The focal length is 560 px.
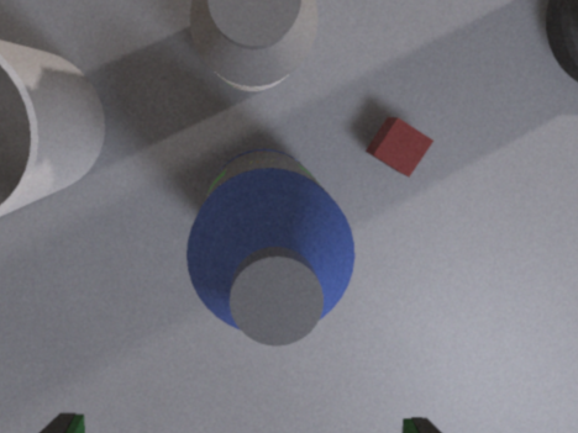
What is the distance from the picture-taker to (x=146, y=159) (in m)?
0.34

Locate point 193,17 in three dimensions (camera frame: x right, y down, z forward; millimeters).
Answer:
(-38, -79, 219)

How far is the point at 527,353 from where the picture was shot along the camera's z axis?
38.6 centimetres

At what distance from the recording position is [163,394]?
1.228 feet

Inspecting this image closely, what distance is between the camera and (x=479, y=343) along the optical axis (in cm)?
38.2

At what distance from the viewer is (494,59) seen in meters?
0.35

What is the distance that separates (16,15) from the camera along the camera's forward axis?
1.053ft

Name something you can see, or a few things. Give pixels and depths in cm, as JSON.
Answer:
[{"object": "block", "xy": [399, 146], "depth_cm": 32.7}, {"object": "bottle", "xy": [271, 274], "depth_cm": 17.7}]

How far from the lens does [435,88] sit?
0.35 meters

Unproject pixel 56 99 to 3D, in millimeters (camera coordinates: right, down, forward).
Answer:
(-110, -55, 257)

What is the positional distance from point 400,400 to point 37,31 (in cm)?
33.2

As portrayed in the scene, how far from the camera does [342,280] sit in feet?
0.75
